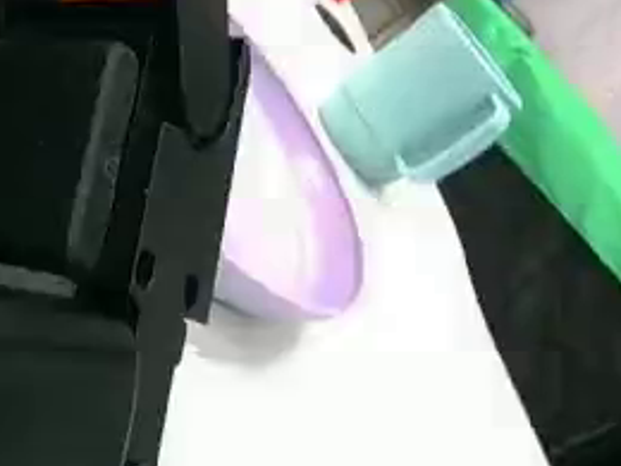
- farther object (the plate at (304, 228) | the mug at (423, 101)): The mug
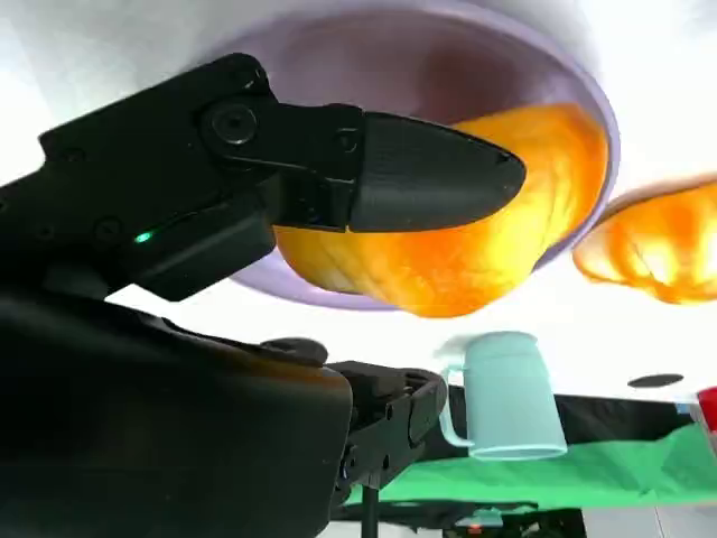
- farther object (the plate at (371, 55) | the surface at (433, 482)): The surface at (433, 482)
